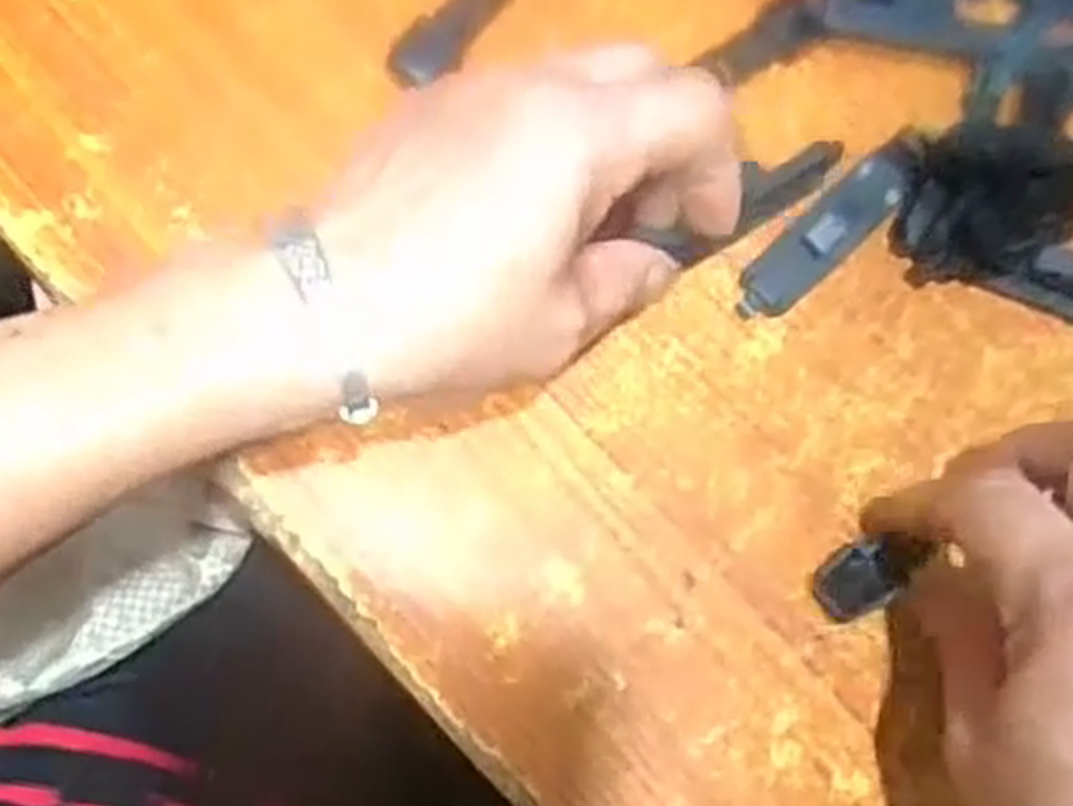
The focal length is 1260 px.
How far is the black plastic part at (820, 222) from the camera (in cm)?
38.1
